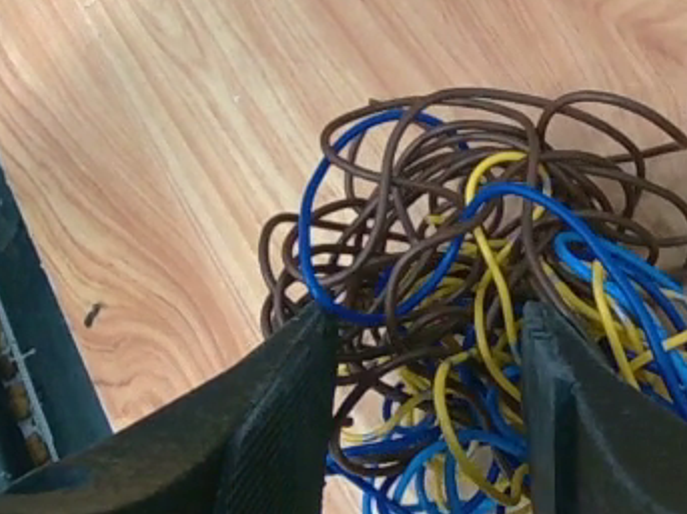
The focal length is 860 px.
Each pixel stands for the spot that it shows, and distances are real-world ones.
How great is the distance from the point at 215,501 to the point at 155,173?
0.644 feet

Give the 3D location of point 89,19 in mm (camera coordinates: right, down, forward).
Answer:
(-84, -81, 301)

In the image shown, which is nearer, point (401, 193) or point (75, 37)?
point (401, 193)

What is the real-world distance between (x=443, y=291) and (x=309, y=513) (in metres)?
0.053

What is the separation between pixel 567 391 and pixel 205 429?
0.041 metres

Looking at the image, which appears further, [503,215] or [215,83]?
[215,83]

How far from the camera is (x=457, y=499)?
0.536 ft

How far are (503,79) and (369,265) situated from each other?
6.5cm

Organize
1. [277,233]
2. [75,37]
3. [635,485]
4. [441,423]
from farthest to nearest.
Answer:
1. [75,37]
2. [277,233]
3. [441,423]
4. [635,485]

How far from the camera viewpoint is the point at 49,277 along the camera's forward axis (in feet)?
0.921

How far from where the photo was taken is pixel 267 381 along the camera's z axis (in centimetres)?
10.8

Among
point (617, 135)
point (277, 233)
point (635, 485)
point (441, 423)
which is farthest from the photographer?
point (277, 233)

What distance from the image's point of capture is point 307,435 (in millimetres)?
120

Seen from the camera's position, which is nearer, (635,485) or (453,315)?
(635,485)

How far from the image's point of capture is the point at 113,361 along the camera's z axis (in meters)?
0.255

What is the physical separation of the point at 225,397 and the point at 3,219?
237 millimetres

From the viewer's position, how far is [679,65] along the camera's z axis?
0.176 metres

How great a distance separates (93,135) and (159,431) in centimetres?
20.7

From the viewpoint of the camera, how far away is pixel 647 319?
0.142 metres

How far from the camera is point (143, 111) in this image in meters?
0.274

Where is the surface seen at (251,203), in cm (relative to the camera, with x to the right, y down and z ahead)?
(-2.4, -1.5, 23.8)

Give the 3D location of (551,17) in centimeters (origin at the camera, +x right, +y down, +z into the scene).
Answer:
(5.0, -5.7, 19.7)

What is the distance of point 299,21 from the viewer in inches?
9.64
